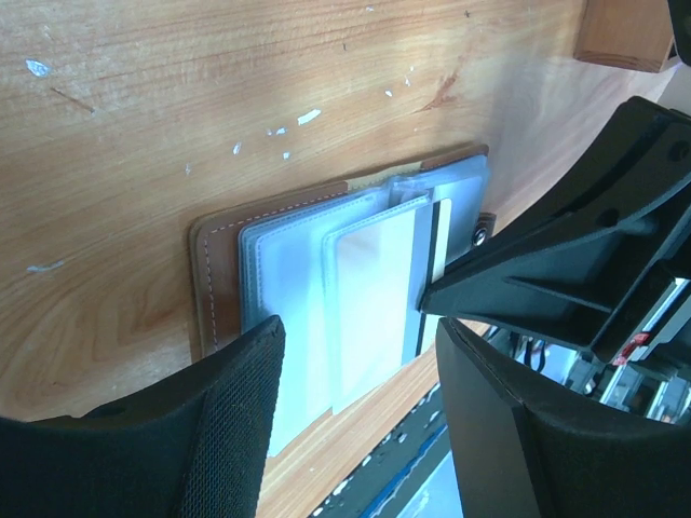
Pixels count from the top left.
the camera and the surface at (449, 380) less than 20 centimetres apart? Yep
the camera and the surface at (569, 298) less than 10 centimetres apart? Nope
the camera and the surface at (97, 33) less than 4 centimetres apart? Nope
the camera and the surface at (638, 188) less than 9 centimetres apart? Nope
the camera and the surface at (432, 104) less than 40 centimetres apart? Yep
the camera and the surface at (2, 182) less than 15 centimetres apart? Yep
